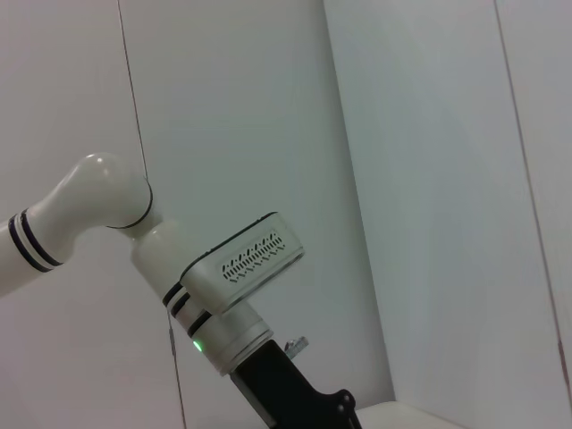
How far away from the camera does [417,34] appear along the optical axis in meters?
0.77

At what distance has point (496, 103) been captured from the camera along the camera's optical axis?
66.1cm

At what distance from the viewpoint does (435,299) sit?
804mm

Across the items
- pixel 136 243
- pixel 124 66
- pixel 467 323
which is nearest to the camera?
pixel 136 243

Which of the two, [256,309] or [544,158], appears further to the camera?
[256,309]

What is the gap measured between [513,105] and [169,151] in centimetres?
54.1

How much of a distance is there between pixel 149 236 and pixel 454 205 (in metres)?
0.44

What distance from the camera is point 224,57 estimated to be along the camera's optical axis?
3.136ft

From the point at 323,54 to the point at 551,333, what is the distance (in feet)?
2.05

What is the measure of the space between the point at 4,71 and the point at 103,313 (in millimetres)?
410

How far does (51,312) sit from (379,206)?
54.6cm

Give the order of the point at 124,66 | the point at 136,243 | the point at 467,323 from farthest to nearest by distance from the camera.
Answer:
the point at 124,66 → the point at 467,323 → the point at 136,243

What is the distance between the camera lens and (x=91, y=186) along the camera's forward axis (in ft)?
1.52

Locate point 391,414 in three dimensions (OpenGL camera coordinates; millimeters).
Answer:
(161, -321, -882)

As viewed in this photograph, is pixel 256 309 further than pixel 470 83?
Yes

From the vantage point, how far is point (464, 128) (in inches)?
28.03

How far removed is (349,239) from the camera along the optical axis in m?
0.98

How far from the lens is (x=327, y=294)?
3.145 feet

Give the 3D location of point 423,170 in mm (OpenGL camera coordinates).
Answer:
(193, 67, -798)

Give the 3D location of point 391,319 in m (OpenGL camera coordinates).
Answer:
(0.168, -0.174, -0.911)

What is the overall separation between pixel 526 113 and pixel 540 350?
277mm

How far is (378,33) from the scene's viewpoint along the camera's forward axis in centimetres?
85.6

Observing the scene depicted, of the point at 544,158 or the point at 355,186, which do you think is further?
the point at 355,186
